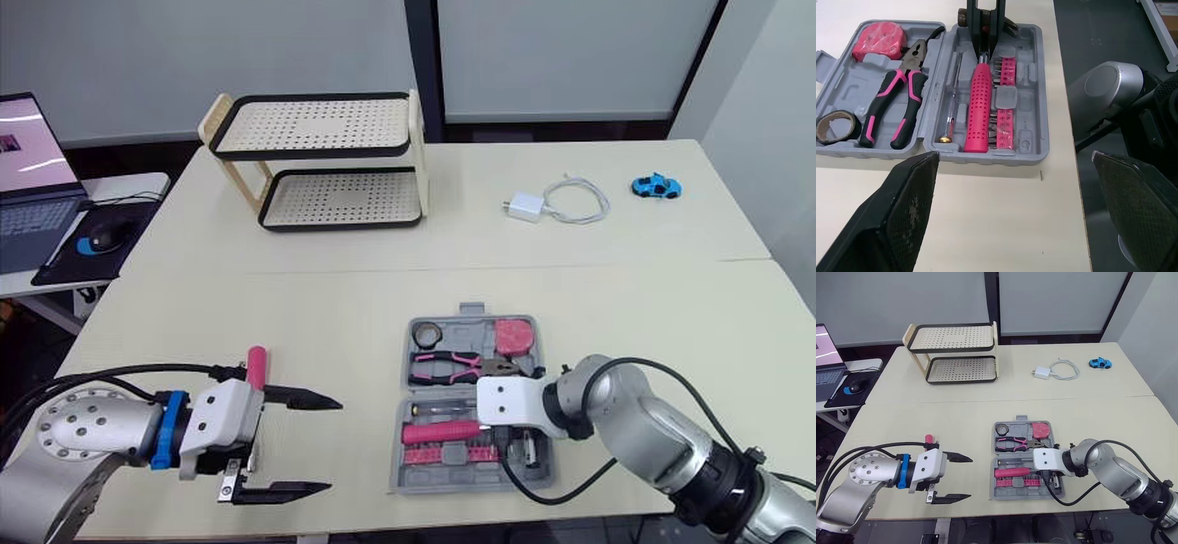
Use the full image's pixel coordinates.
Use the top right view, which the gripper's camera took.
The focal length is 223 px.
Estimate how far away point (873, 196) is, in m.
0.062
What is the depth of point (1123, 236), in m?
0.079
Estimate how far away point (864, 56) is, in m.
0.270
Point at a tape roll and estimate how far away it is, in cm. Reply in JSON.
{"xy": [835, 125], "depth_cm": 22.9}
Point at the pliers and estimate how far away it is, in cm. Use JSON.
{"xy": [882, 100], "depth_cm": 23.6}
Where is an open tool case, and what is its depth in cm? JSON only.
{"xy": [1026, 135], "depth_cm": 23.2}
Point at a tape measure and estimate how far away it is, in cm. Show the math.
Location: (875, 42)
Endpoints: (856, 42), (905, 39)
Apparent size = √((905 − 856)² + (42 − 39)²) = 49 px
Actual size ≈ 6.0 cm
Distance from the camera = focal length × actual size ÷ apparent size = 223 × 6.0 ÷ 49 = 27.3 cm
